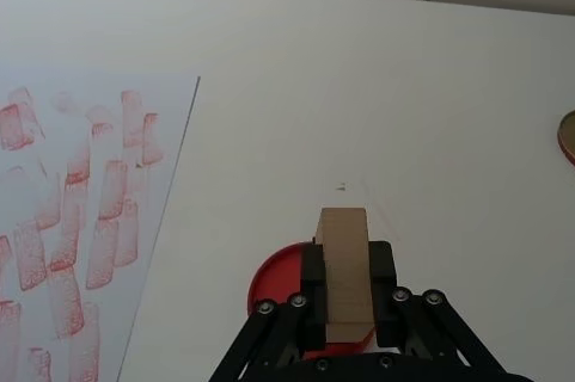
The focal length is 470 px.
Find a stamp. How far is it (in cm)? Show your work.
Pixel: (344, 271)
Edge pixels: (339, 208), (350, 341)
Apparent span = sqrt((350 - 339)**2 + (341 - 208)**2) = 133 px
Actual span ~ 4.6 cm
Depth = focal length * actual span / apparent span = 470 * 4.6 / 133 = 16.3 cm
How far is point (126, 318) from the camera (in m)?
0.227
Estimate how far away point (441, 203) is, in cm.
28.6
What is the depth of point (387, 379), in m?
0.109
